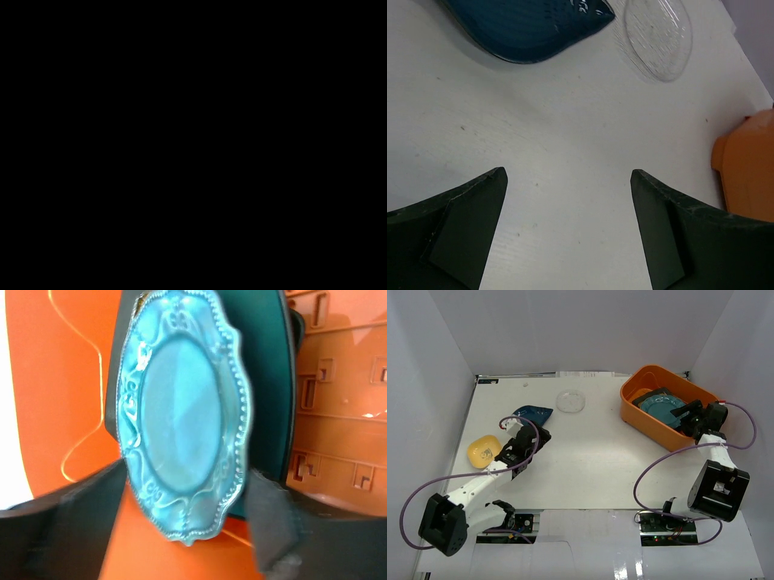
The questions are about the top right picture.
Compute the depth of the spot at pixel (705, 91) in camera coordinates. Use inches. Looking through the camera, the spot at pixel (705, 91) is about 17.5 inches away.
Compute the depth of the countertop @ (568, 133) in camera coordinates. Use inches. Looking through the camera, the countertop @ (568, 133) is about 11.0 inches away.
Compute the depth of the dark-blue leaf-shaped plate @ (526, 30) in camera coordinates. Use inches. Looking through the camera, the dark-blue leaf-shaped plate @ (526, 30) is about 9.1 inches away.
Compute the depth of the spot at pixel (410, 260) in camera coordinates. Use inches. Looking through the camera, the spot at pixel (410, 260) is about 2.6 inches away.
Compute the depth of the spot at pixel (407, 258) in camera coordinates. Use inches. Looking through the camera, the spot at pixel (407, 258) is about 2.6 inches away.
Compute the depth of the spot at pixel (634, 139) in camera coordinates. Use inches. Looking through the camera, the spot at pixel (634, 139) is about 13.4 inches away.
